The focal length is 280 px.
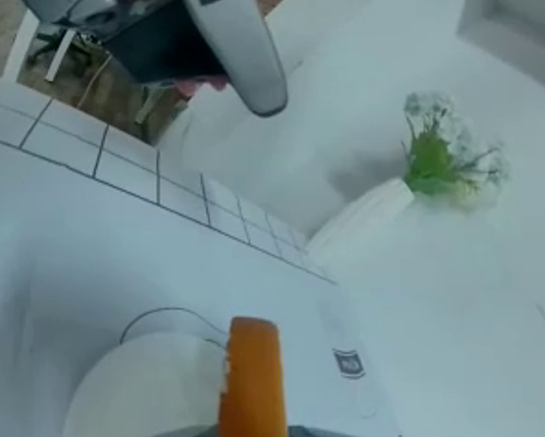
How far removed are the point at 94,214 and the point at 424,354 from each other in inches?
18.84

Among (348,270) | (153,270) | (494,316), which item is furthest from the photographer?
(348,270)

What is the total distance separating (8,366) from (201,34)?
0.632 ft

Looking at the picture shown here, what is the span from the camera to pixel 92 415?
0.105 metres

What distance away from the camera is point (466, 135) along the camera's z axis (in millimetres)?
345

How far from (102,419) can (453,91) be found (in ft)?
2.399

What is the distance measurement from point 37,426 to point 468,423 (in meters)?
0.500

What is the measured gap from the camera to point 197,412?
15.0cm

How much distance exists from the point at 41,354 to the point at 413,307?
0.486 m

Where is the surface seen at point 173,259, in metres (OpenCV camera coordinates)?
(-0.089, 0.035, 0.241)

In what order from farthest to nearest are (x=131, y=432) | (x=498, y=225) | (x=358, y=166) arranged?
(x=358, y=166)
(x=498, y=225)
(x=131, y=432)

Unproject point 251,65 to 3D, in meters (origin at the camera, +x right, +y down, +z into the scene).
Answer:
(-0.010, -0.081, 0.144)

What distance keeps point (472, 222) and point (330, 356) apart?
1.069 feet

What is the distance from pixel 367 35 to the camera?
0.559 metres

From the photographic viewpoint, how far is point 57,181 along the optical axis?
0.196m

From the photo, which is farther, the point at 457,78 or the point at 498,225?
the point at 457,78

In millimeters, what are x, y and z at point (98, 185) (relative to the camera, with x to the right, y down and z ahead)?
(-154, -36, 229)

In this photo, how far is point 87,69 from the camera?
1.962 meters

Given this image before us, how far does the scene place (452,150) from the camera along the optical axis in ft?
1.180

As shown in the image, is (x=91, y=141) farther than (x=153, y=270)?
Yes

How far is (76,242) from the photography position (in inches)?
6.87

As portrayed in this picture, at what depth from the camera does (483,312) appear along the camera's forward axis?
13.86 inches

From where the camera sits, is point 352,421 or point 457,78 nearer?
point 352,421
